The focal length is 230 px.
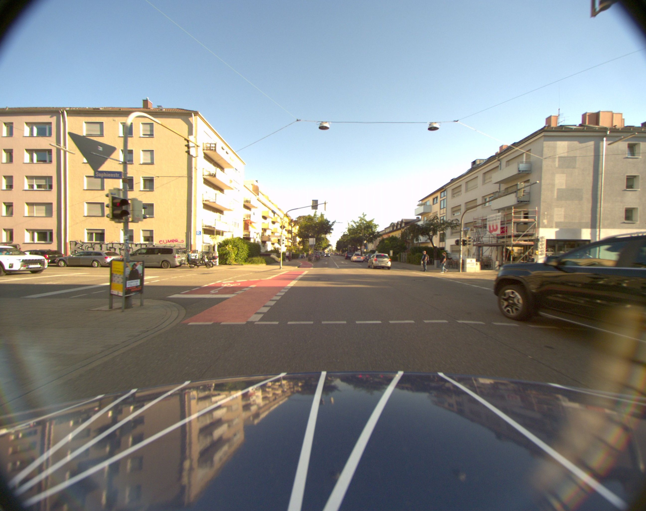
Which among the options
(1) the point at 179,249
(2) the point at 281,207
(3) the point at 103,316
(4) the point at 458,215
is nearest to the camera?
(3) the point at 103,316

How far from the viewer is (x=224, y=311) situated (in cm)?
622

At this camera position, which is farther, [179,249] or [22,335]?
[179,249]

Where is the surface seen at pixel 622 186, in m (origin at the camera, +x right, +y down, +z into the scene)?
(26.05, -6.25, 19.79)

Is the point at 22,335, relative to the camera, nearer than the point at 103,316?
Yes

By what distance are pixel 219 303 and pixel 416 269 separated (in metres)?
20.1

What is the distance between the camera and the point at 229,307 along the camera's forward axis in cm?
673

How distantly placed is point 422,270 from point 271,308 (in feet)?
59.8

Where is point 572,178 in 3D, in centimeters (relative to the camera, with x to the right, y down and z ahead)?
(2169, -699, 1984)

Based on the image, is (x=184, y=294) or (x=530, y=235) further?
(x=530, y=235)

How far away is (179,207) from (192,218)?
70.9 inches

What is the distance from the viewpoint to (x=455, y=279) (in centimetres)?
1397

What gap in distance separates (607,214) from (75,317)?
1359 inches

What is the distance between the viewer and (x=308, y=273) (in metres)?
16.8

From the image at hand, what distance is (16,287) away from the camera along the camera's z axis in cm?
964

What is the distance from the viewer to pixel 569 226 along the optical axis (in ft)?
65.5

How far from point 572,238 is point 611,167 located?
274 inches

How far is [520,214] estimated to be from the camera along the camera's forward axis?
22403 mm

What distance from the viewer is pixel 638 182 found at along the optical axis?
19778 millimetres

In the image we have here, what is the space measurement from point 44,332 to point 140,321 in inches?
59.0

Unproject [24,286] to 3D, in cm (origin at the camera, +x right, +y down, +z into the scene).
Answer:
(-1330, 124, 1006)

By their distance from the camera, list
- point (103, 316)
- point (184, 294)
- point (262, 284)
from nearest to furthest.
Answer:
point (103, 316) → point (184, 294) → point (262, 284)

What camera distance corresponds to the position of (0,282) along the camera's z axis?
11108 millimetres
